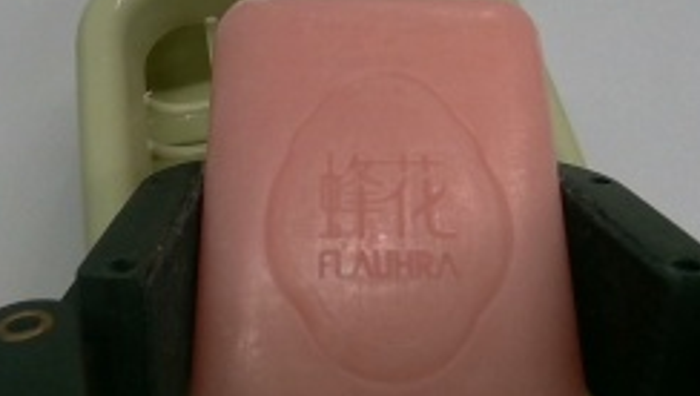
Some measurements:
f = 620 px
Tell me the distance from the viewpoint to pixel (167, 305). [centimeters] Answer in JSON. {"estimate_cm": 7.1}
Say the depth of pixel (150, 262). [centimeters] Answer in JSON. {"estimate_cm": 6.8}
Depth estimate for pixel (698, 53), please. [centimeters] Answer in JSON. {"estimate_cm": 16.3}
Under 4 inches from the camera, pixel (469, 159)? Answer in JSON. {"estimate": true}
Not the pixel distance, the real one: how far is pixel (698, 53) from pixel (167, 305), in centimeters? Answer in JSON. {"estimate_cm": 15.1}
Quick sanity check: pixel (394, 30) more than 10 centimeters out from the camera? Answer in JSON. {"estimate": false}
